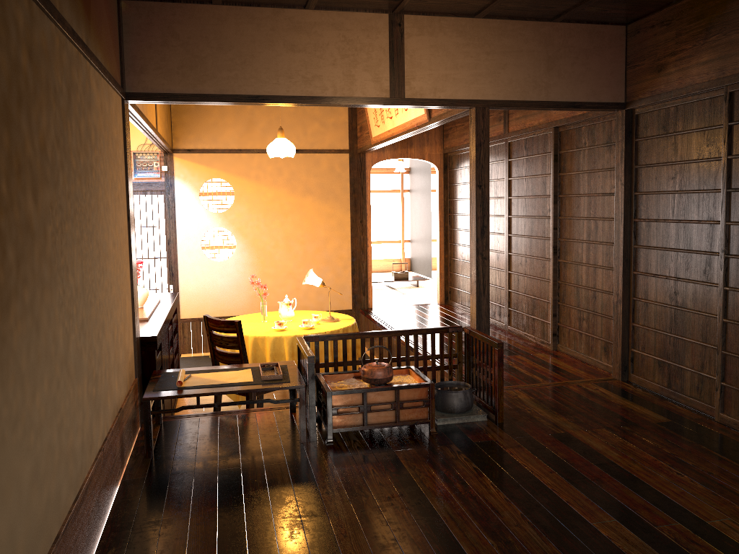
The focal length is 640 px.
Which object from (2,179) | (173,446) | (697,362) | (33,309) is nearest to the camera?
(2,179)

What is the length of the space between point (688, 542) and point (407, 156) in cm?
632

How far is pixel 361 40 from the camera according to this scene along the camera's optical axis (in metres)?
4.16

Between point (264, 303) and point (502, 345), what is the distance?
283 cm

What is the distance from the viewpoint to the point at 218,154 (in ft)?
25.5

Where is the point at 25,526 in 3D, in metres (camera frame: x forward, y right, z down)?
(1.74, -0.93, 0.73)

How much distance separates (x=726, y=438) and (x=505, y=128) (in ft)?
12.6

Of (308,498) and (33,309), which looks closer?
(33,309)

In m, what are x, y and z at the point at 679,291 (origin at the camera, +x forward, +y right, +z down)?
(4.25, 2.06, 0.22)

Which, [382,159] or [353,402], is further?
[382,159]

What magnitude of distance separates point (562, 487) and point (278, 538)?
4.42ft

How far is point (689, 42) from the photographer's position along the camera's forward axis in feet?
13.1

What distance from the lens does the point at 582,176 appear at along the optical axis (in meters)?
5.33

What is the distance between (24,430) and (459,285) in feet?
22.2

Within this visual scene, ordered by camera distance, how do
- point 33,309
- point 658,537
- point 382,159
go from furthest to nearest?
point 382,159, point 658,537, point 33,309

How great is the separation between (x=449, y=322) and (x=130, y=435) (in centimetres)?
431

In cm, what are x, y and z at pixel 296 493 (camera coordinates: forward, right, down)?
(301, -34, 111)

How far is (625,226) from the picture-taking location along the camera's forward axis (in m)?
4.69

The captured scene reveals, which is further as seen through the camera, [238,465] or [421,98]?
[421,98]

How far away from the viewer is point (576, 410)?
412 cm

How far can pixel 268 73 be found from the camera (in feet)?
13.3

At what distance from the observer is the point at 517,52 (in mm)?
4411

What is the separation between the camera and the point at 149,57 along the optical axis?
3.88 meters
